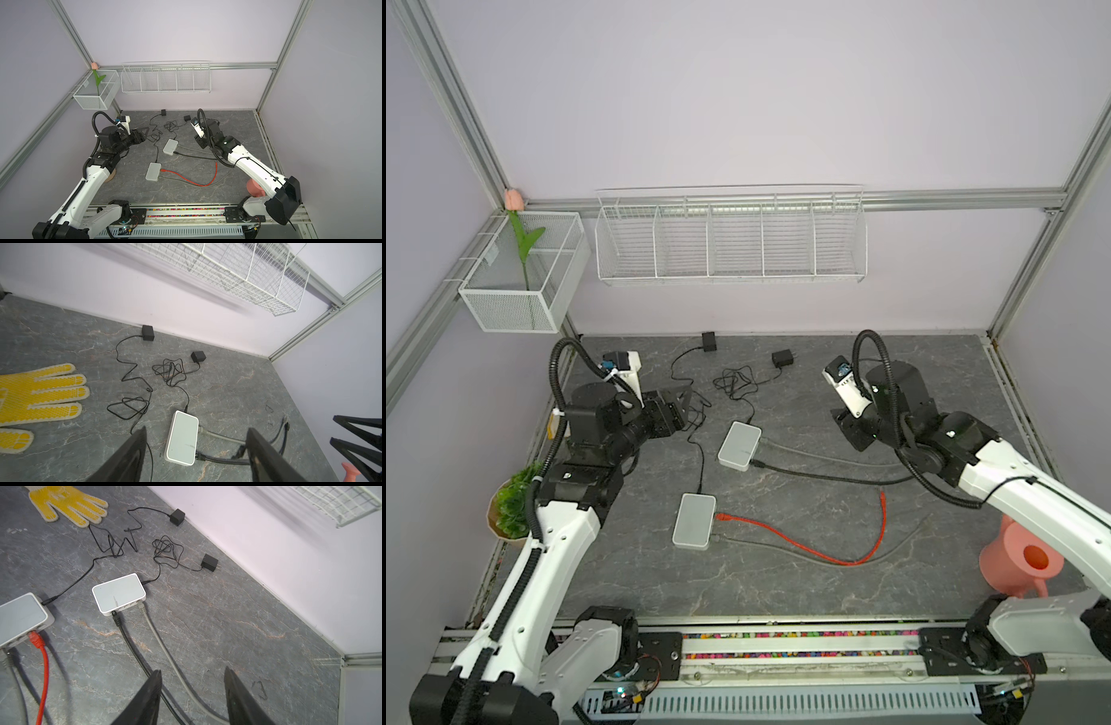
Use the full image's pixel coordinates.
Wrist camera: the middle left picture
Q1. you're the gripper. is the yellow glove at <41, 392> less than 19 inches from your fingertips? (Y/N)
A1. Y.

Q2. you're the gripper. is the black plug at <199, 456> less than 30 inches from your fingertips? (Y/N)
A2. Y.

